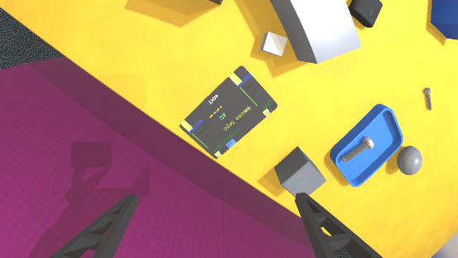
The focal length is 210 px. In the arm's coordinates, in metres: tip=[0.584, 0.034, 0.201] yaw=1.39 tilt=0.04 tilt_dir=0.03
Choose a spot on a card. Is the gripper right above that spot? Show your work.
Card: pixel (229, 113)
Where the gripper would land: (219, 123)
Offset right in the image ~ 0.010 m
Offset up in the image ~ 0.011 m
Image right, in the arm's axes = (cos(yaw), sin(yaw)) = (cos(1.39), sin(1.39)) = (0.180, 0.984)
Image up, in the arm's axes = (-sin(yaw), cos(yaw)) = (-0.984, 0.180)
Move = offset right * image right + offset up * image up = 0.010 * (0.180, 0.984) + 0.011 * (-0.984, 0.180) = (-0.009, 0.012) m
Goal = tip + move = (0.584, 0.034) + (-0.009, 0.012) = (0.575, 0.046) m
Distance to move = sqrt((-0.009)**2 + 0.012**2) = 0.015 m
Lined up (within 0.02 m)? 0.015 < 0.02, so yes
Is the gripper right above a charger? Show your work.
Charger: pixel (366, 6)
Where the gripper would land: (219, 123)
Offset right in the image ~ 0.142 m
Offset up in the image ~ 0.129 m
Image right, in the arm's axes = (cos(yaw), sin(yaw)) = (cos(1.39), sin(1.39)) = (0.180, 0.984)
Image up, in the arm's axes = (-sin(yaw), cos(yaw)) = (-0.984, 0.180)
Move = offset right * image right + offset up * image up = 0.142 * (0.180, 0.984) + 0.129 * (-0.984, 0.180) = (-0.101, 0.163) m
Goal = tip + move = (0.584, 0.034) + (-0.101, 0.163) = (0.483, 0.197) m
Distance to move = sqrt((-0.101)**2 + 0.163**2) = 0.192 m
Lined up (within 0.02 m)? 0.192 >= 0.02, so no
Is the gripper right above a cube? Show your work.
Cube: pixel (299, 173)
Where the gripper would land: (219, 123)
Offset right in the image ~ 0.076 m
Offset up in the image ~ -0.038 m
Image right, in the arm's axes = (cos(yaw), sin(yaw)) = (cos(1.39), sin(1.39)) = (0.180, 0.984)
Image up, in the arm's axes = (-sin(yaw), cos(yaw)) = (-0.984, 0.180)
Move = offset right * image right + offset up * image up = 0.076 * (0.180, 0.984) + (-0.038) * (-0.984, 0.180) = (0.051, 0.068) m
Goal = tip + move = (0.584, 0.034) + (0.051, 0.068) = (0.635, 0.102) m
Distance to move = sqrt(0.051**2 + 0.068**2) = 0.085 m
Lined up (within 0.02 m)? 0.085 >= 0.02, so no
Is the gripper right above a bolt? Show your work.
Bolt: pixel (358, 149)
Where the gripper would land: (219, 123)
Offset right in the image ~ 0.157 m
Offset up in the image ~ -0.026 m
Image right, in the arm's axes = (cos(yaw), sin(yaw)) = (cos(1.39), sin(1.39)) = (0.180, 0.984)
Image up, in the arm's axes = (-sin(yaw), cos(yaw)) = (-0.984, 0.180)
Move = offset right * image right + offset up * image up = 0.157 * (0.180, 0.984) + (-0.026) * (-0.984, 0.180) = (0.054, 0.150) m
Goal = tip + move = (0.584, 0.034) + (0.054, 0.150) = (0.638, 0.184) m
Distance to move = sqrt(0.054**2 + 0.150**2) = 0.159 m
Lined up (within 0.02 m)? 0.159 >= 0.02, so no
